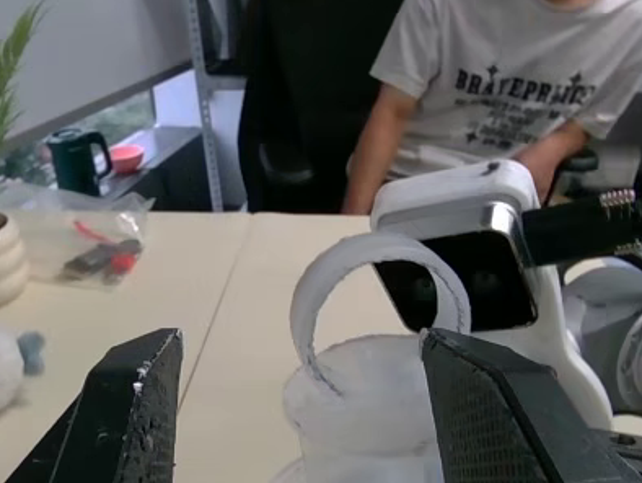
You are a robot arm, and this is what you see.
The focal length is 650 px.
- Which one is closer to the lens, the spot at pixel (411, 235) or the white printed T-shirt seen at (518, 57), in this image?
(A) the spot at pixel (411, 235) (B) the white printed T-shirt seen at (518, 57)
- (A)
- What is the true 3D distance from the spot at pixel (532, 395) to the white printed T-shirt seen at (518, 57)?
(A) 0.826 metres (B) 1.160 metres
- (B)
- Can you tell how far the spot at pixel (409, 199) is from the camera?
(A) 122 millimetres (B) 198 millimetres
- (B)
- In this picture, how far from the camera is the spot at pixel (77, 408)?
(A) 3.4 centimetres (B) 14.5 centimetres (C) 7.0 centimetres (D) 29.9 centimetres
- (C)
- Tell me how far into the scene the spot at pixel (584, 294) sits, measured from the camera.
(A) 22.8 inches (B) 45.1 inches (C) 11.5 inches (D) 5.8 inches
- (C)
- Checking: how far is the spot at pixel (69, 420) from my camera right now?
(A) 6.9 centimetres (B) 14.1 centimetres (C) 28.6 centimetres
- (A)
